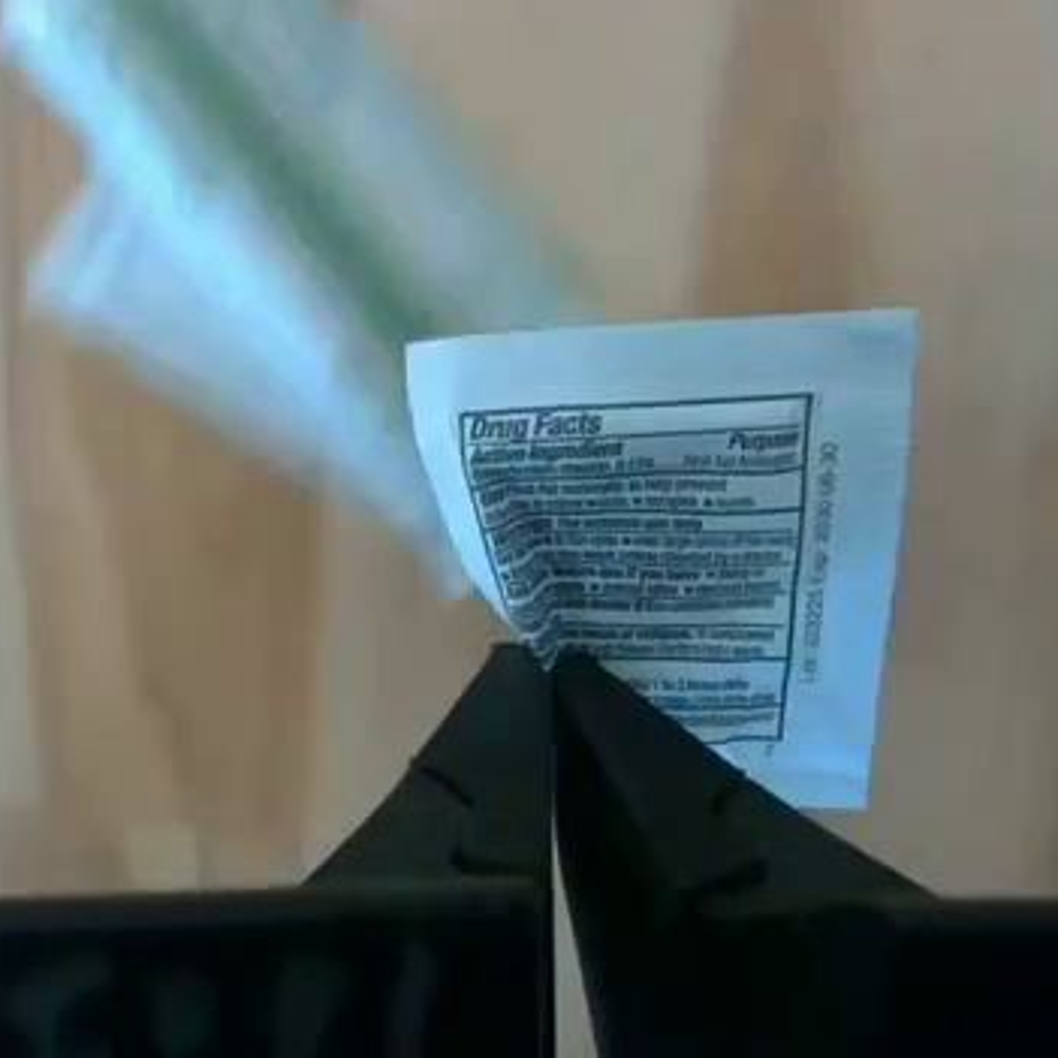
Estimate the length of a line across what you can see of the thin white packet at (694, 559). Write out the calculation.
Real span: about 4.6 cm
Endpoints: (462, 559), (896, 559)
Span in pixels = 896 - 462 = 434 px
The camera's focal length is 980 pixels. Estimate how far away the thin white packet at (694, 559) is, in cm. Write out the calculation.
Distance = focal length * real span / span in pixels = 980 * 4.6 / 434 = 10.4 cm
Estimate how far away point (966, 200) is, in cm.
11.8
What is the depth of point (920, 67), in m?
0.115
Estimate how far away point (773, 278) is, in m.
0.119
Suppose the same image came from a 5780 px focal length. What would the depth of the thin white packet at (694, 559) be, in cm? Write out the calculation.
Distance = focal length * real span / span in pixels = 5780 * 4.6 / 434 = 61.3 cm
